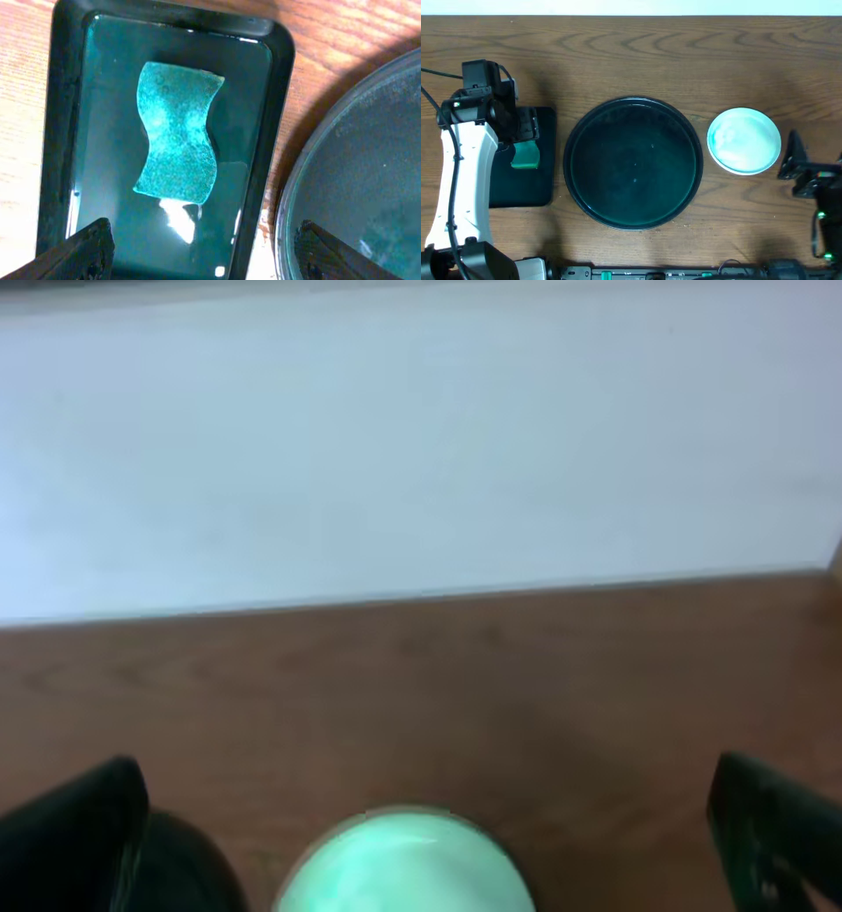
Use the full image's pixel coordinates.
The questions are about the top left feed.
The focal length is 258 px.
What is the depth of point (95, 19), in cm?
23.1
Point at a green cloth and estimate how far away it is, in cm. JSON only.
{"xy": [178, 135], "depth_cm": 22.1}
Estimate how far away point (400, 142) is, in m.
0.245
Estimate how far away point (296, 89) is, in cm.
24.4
